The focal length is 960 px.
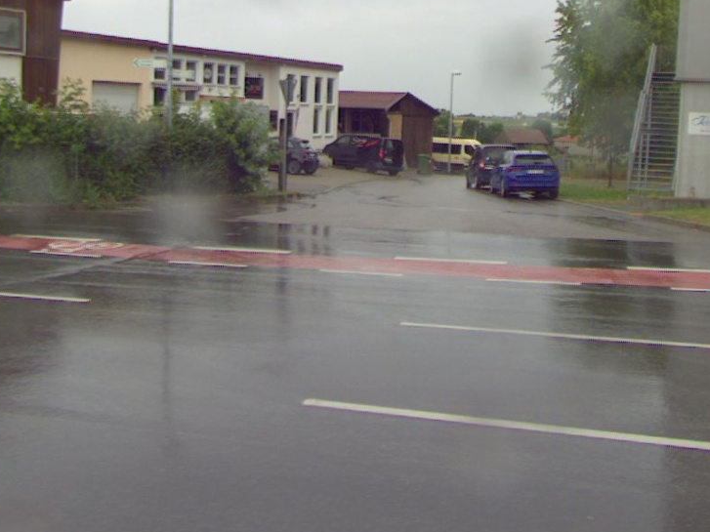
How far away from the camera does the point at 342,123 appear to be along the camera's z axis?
6149 cm

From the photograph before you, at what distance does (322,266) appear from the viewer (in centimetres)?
1177

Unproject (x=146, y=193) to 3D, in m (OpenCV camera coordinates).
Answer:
(-4.91, -1.63, 22.13)

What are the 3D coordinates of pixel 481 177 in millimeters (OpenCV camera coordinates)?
(4854, -3339, 37484)

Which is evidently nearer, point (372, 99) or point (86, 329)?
point (86, 329)

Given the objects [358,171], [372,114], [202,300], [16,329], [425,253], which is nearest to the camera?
[425,253]

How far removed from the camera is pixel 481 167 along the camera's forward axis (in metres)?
36.6

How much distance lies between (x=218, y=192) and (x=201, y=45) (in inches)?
754

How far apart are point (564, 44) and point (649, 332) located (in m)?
73.6

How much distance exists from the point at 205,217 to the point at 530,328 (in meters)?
16.9

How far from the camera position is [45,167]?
810 inches

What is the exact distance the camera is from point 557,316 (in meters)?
8.50

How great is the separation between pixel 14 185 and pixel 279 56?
28.7m

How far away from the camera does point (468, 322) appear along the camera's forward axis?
8288 millimetres

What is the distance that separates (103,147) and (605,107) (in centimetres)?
2231

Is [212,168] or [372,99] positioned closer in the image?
[212,168]

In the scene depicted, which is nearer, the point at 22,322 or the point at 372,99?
the point at 22,322

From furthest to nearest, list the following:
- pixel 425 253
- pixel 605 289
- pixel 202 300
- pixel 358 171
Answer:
pixel 358 171
pixel 202 300
pixel 425 253
pixel 605 289

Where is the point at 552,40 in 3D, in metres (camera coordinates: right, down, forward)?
(15.55, -17.25, 76.33)

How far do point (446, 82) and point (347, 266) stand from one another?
157 feet

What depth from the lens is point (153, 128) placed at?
2238 centimetres

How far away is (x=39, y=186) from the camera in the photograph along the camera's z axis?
20.4m

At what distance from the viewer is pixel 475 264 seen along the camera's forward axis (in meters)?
12.1
